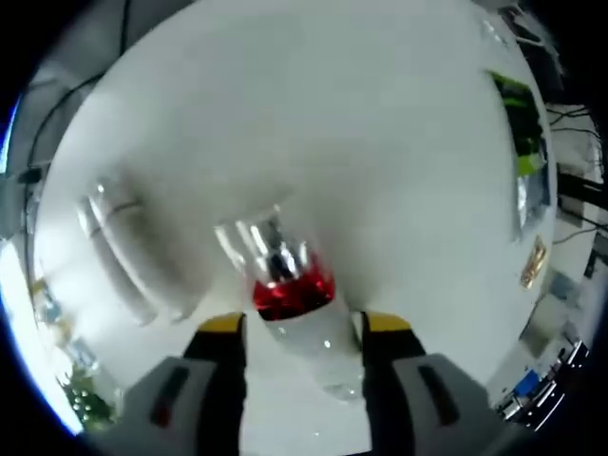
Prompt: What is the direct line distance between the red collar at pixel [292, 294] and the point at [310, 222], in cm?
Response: roughly 4.0 centimetres

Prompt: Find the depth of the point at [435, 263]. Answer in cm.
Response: I'd say 11.2 centimetres.

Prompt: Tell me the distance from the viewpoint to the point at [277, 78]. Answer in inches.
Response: It's 3.3 inches away.

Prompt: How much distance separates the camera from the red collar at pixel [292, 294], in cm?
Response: The depth is 8.0 centimetres.

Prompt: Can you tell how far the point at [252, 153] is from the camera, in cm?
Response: Looks like 9.6 centimetres.

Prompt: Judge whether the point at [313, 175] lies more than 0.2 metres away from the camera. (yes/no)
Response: No

